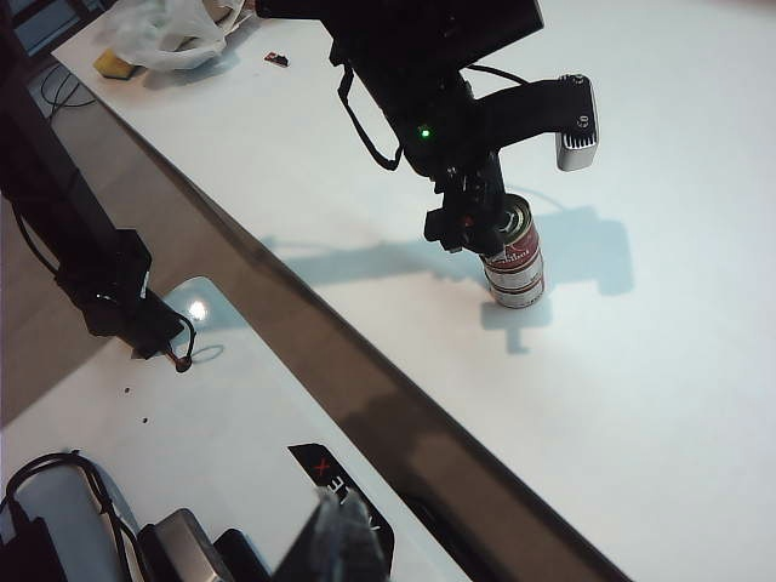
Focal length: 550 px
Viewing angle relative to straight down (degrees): 35
